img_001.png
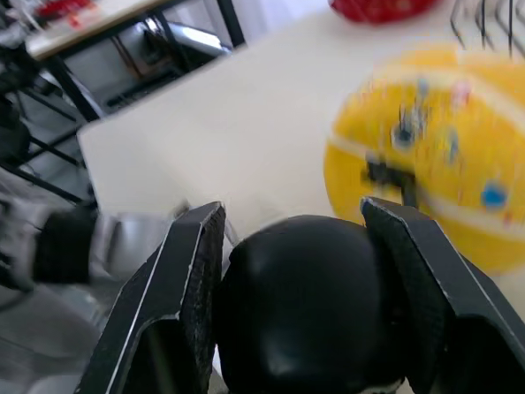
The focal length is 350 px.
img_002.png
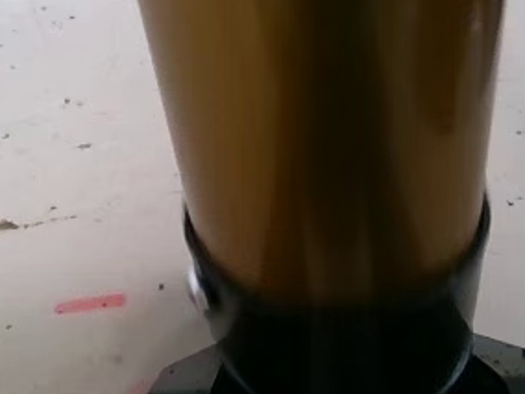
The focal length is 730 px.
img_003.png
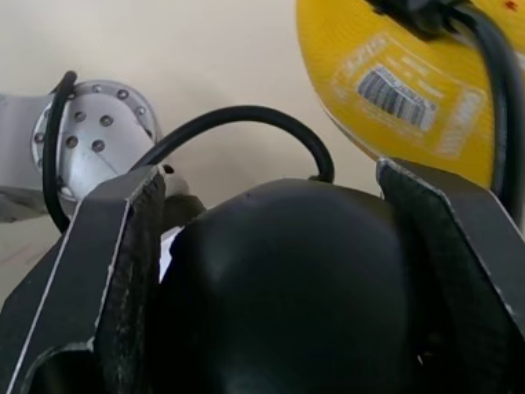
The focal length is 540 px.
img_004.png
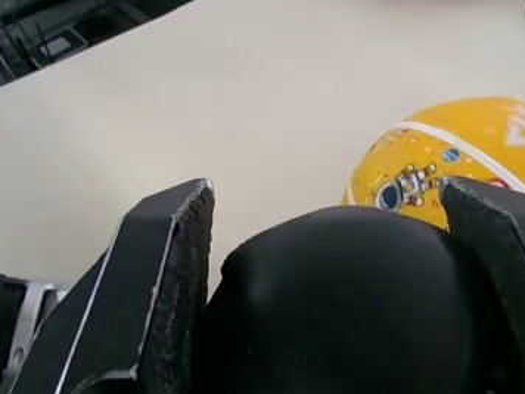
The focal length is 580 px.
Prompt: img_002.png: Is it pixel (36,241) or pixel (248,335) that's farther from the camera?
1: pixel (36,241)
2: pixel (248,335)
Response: 1: pixel (36,241)

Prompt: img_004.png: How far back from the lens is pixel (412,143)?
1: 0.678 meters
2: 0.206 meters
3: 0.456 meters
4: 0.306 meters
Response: 4: 0.306 meters

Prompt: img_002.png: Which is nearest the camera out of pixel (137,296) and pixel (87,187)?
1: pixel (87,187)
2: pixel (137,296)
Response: 2: pixel (137,296)

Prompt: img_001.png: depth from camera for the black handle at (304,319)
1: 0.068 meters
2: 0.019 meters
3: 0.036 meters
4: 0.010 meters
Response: 1: 0.068 meters

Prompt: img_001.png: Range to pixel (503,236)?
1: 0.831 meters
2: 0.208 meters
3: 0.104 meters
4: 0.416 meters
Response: 2: 0.208 meters

